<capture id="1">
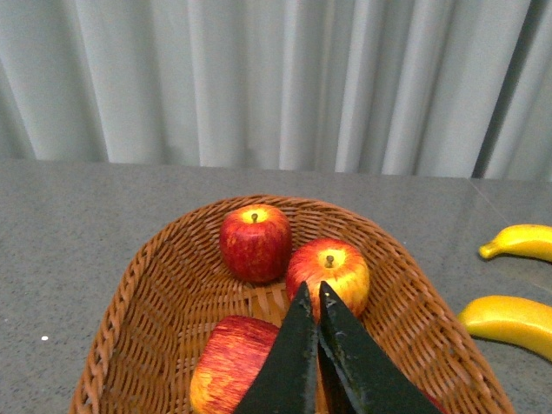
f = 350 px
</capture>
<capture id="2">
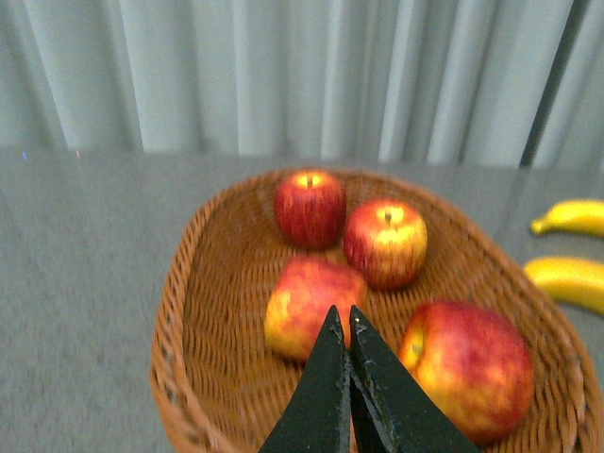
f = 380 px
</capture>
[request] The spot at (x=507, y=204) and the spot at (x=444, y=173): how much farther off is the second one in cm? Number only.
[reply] 10.0
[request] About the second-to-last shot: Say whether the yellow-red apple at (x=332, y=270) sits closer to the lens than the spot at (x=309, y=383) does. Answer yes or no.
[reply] No.
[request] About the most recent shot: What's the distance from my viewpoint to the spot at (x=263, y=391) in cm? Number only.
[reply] 23.7
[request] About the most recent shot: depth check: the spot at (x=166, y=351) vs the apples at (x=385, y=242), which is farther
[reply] apples at (x=385, y=242)
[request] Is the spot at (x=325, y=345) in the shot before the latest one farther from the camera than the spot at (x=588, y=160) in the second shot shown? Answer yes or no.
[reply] No.
